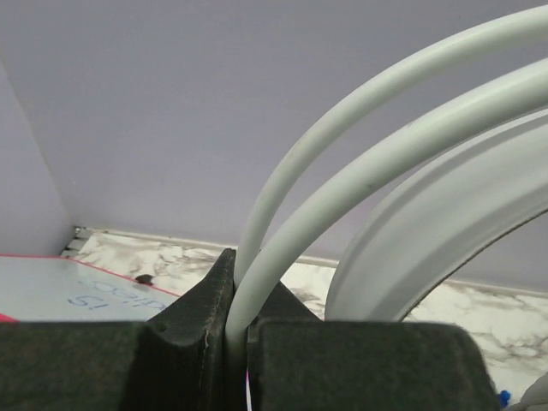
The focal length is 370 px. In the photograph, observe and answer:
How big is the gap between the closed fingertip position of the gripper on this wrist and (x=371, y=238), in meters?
0.063

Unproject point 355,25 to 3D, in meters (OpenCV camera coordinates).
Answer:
(0.092, -0.204, 0.421)

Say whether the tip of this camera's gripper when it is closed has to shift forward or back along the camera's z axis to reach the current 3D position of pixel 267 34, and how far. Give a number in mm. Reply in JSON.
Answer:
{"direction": "forward", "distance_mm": 296}

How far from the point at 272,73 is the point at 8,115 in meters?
0.408

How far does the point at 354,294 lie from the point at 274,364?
0.071 m

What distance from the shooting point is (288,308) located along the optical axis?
85 millimetres

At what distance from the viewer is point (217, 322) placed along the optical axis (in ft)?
0.253

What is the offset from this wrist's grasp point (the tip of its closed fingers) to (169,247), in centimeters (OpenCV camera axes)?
(-18.1, 5.6, 52.8)

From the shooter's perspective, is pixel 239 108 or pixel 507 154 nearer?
pixel 507 154

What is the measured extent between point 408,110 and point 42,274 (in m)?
0.501

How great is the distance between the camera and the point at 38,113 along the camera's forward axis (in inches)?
22.56

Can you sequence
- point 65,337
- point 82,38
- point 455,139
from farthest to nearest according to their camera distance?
1. point 82,38
2. point 455,139
3. point 65,337

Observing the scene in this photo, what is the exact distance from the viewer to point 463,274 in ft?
2.097

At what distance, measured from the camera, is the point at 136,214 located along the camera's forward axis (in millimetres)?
682

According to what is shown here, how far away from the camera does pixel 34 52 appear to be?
50.7 cm

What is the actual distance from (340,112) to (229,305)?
59 mm

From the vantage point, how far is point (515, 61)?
427 mm

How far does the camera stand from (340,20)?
0.421 m

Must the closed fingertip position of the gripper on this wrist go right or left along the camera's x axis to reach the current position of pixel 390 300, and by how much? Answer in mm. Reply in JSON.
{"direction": "right", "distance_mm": 39}

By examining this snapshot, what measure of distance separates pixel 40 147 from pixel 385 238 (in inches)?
26.82

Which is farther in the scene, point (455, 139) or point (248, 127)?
point (248, 127)

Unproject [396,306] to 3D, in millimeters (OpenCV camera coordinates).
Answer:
(29, 24, 89)

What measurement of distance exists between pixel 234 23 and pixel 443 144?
0.435 m

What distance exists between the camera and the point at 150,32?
1.529 ft

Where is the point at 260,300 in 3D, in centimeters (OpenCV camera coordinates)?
(-0.3, 2.2, 8.4)

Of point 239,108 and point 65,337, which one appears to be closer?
point 65,337

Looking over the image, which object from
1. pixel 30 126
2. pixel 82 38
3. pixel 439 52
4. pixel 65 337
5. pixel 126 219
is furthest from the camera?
pixel 126 219
